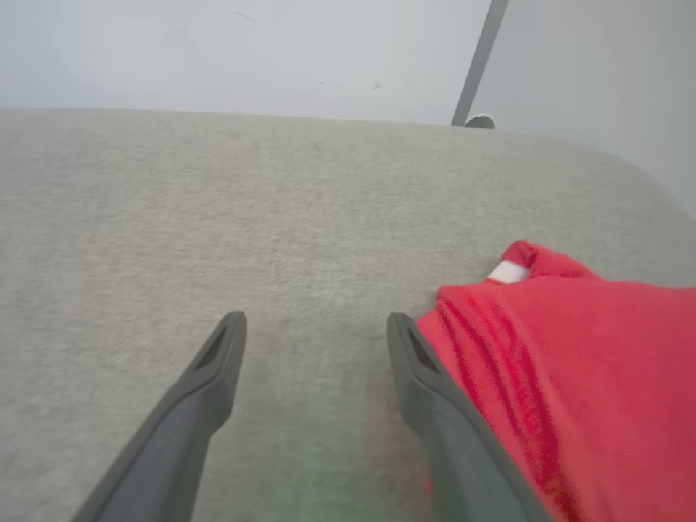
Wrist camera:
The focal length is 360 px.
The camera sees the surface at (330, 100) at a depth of 17.0 inches.
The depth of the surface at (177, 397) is 2.9 inches.
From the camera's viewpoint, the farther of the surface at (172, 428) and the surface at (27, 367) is the surface at (27, 367).
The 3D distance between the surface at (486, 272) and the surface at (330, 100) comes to 12.8 inches.
